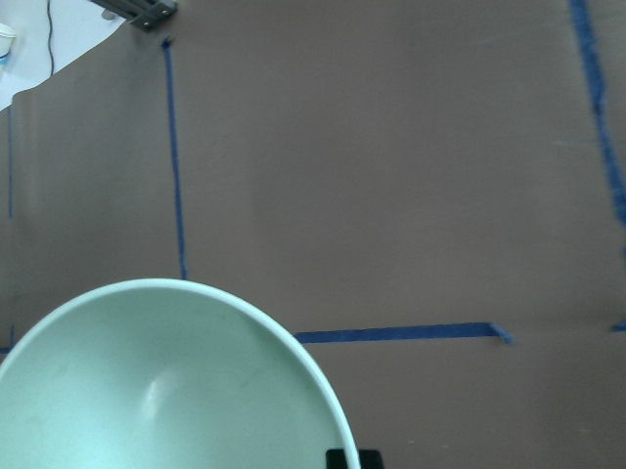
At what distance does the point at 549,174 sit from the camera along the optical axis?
0.299 m

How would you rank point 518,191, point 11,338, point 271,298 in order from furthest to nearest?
point 11,338 > point 271,298 > point 518,191

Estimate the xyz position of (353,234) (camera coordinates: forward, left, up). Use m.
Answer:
(0.378, -0.033, -0.002)

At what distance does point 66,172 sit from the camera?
642 millimetres

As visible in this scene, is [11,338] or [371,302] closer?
[371,302]

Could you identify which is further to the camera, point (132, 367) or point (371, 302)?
point (371, 302)

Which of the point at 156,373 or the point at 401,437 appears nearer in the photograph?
the point at 156,373

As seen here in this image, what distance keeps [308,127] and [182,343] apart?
0.278m

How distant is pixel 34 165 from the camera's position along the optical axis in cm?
69.4

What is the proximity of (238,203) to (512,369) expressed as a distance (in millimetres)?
284

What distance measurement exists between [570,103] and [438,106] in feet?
0.291

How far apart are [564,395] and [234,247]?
30.4 cm

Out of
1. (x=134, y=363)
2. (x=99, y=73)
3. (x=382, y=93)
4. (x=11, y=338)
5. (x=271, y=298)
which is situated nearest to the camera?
(x=134, y=363)

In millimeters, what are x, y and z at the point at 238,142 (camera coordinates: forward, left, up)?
(458, 77, 92)

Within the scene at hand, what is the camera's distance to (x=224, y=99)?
47.3cm

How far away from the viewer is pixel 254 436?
171mm

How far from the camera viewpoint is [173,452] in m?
0.177

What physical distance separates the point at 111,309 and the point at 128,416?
46mm

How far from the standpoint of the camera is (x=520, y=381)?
11.80 inches

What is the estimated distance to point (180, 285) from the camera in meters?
0.161

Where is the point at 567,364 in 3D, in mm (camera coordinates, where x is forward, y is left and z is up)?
(286, -160, -84)

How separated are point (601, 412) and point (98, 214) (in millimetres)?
570

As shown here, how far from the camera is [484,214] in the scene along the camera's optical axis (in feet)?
1.050
